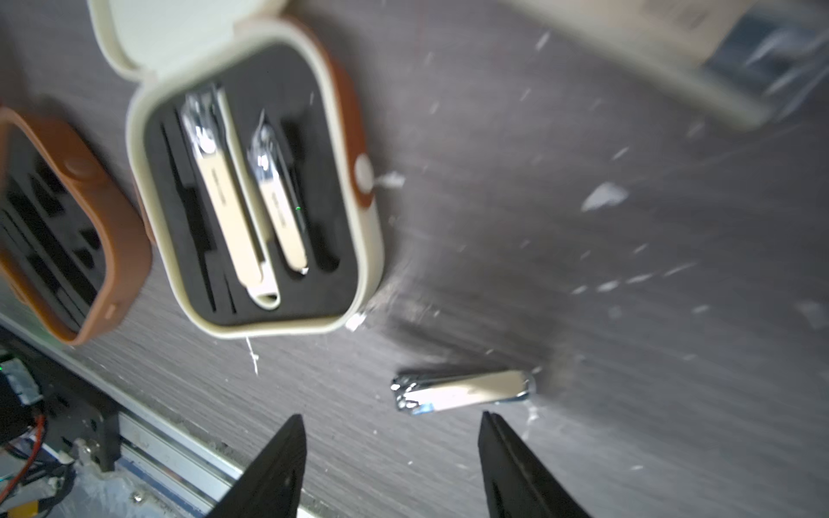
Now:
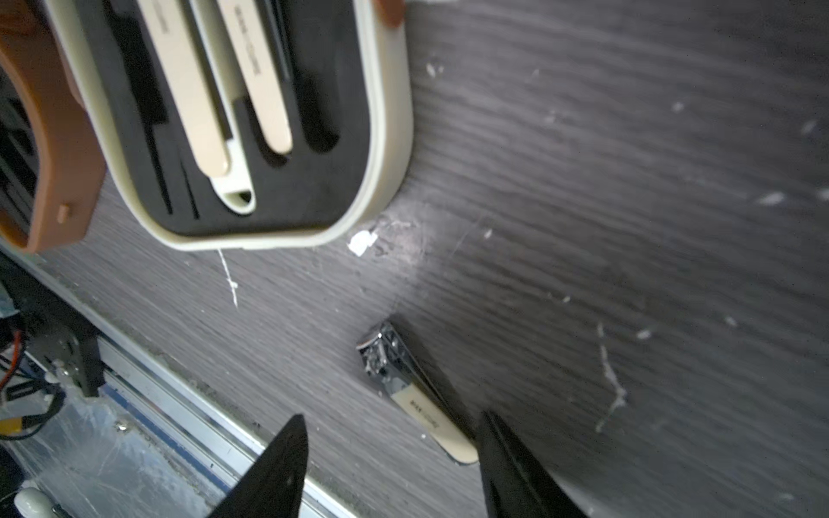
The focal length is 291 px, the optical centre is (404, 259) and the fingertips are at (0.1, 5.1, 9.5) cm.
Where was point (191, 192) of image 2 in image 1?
[231, 295]
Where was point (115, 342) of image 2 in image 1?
[137, 416]
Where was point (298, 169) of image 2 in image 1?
[312, 281]
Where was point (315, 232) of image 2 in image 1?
[325, 321]
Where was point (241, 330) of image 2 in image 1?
[260, 393]
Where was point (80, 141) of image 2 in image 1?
[133, 257]
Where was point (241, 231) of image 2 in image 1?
[268, 320]
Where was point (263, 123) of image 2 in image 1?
[287, 254]
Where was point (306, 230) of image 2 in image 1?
[319, 320]
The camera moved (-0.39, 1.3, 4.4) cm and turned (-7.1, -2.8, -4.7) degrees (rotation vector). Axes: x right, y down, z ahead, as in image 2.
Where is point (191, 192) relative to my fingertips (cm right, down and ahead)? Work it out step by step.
Same point in image 1: (231, 295)
Lens distortion: small
Without the rotation = (231, 295) rotated by (7.1, 2.8, 4.7) degrees = (250, 245)
Shift in x = 250 - 191 = 59 px
Pixels from centre = 250 - 404 = -154 px
Depth = (focal length × move right - pixels from centre × move ahead) / shift = (291 × (-0.39) - (-154) × 4.4) / 59 = (-113.49 - (-677.6)) / 59 = 564.11 / 59 = 9.6 cm
Right of the camera = (x - centre x) × depth / focal length = (191 - 404) × 9.6 / 291 = -7.0 cm
Down from the camera = (y - centre y) × depth / focal length = (192 - 259) × 9.6 / 291 = -2.2 cm
From the fingertips = (right, down, depth) - fingertips = (-7.0, -2.2, 9.6) - (0.1, 5.1, 9.5) = (-7.1, -7.3, 0.1) cm
Between the fingers? no
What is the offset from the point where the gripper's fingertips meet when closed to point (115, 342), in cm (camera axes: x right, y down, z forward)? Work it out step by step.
Same point in image 1: (137, 416)
Lens distortion: small
Without the rotation = (137, 416) rotated by (7.1, 2.8, 4.7) degrees = (165, 348)
Shift in x = 165 - 115 = 50 px
Pixels from centre = 165 - 404 = -239 px
Depth = (focal length × move right - pixels from centre × move ahead) / shift = (291 × (-0.39) - (-239) × 4.4) / 50 = (-113.49 - (-1051.6)) / 50 = 938.11 / 50 = 18.8 cm
Right of the camera ≈ -18.8 cm
Down from the camera ≈ 5.0 cm
From the fingertips = (right, down, depth) - fingertips = (-18.8, 5.0, 18.8) - (0.1, 5.1, 9.5) = (-18.9, -0.1, 9.3) cm
Between the fingers? no
